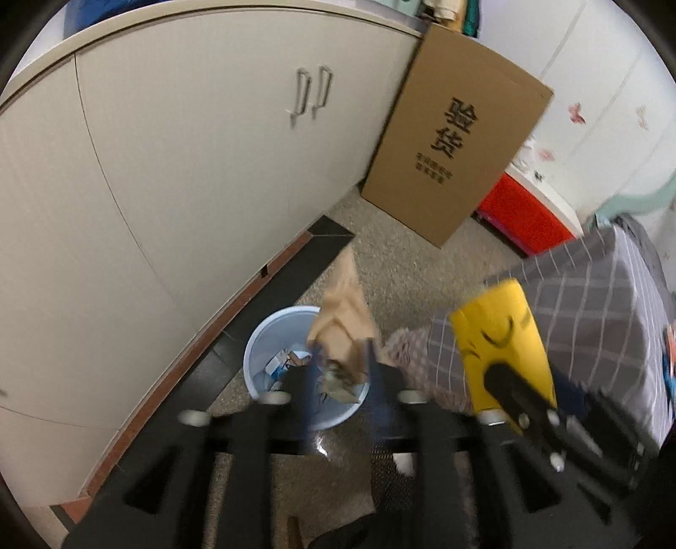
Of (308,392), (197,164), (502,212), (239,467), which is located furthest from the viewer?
(502,212)

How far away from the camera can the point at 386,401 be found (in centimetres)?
7.8

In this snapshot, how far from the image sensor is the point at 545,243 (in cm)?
107.3

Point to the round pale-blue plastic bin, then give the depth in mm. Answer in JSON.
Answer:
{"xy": [262, 338], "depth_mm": 507}

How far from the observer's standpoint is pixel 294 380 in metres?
0.094

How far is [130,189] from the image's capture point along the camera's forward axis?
0.741 feet

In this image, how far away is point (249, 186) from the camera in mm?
461

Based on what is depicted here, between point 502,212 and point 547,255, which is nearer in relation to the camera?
point 547,255

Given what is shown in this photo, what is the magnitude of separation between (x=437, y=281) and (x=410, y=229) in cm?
26.8

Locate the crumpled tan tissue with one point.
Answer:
(342,313)

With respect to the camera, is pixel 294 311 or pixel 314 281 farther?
pixel 314 281

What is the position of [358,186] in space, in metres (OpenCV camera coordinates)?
(0.086, -0.446, 1.152)

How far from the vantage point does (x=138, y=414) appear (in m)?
0.490

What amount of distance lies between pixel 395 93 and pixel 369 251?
0.613 m

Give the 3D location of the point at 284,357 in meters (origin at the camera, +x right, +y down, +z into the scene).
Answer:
(-0.146, 0.199, 0.661)

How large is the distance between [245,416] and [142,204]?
12.99 inches

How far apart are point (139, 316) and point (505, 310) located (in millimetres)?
514

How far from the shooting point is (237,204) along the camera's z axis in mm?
462

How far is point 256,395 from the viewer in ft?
1.368
